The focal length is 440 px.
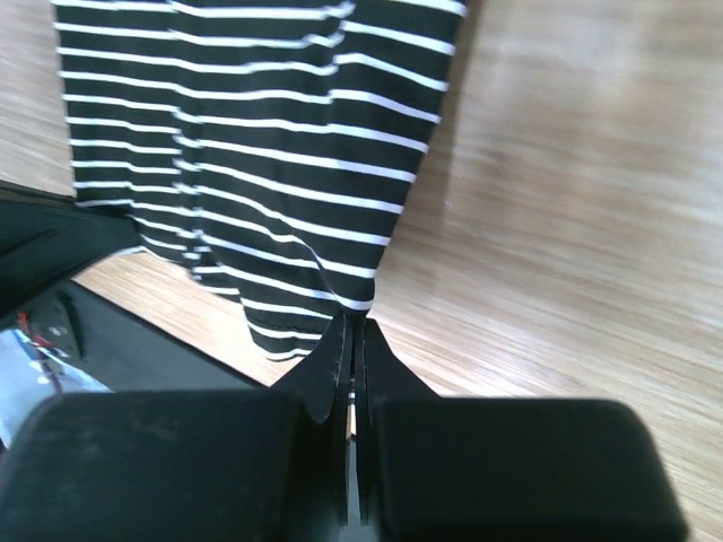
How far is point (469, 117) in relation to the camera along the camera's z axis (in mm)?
142

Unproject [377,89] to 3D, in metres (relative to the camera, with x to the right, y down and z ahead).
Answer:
(0.005, -0.056, 0.136)

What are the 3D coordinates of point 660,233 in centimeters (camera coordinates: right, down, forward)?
(8.7, -1.1, 12.8)

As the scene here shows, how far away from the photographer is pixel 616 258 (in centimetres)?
13.8

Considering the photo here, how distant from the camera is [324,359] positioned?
9.9cm

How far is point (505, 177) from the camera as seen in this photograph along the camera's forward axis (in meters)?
0.14

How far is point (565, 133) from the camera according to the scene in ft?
0.43

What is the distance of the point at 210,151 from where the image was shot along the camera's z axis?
189 mm

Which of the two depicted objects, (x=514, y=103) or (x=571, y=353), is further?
(x=571, y=353)

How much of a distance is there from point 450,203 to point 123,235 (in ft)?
0.56

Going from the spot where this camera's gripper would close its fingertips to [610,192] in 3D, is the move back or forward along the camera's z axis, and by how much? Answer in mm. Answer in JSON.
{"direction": "back", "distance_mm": 19}

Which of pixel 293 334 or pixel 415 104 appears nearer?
pixel 415 104

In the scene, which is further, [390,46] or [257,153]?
[257,153]

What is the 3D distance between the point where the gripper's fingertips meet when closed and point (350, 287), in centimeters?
1.2

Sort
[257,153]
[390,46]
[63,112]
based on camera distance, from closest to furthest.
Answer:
[390,46] < [257,153] < [63,112]

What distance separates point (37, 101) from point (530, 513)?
0.34m

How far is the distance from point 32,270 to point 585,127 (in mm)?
238

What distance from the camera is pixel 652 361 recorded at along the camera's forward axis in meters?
0.14

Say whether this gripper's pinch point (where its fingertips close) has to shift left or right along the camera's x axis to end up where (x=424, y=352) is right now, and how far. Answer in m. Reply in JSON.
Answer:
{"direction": "right", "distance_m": 0.030}

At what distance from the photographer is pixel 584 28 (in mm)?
117

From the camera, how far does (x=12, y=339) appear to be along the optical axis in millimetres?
471

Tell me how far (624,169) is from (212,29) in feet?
0.50

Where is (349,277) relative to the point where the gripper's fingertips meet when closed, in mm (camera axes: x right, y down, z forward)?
(-2, -16, 4)

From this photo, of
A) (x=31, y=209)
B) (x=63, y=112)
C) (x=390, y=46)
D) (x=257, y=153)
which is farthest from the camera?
(x=63, y=112)

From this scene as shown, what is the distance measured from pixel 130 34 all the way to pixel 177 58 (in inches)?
1.09

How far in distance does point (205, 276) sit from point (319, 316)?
0.257 feet

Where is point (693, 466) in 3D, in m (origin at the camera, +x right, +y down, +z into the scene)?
(0.116, 0.069, 0.154)
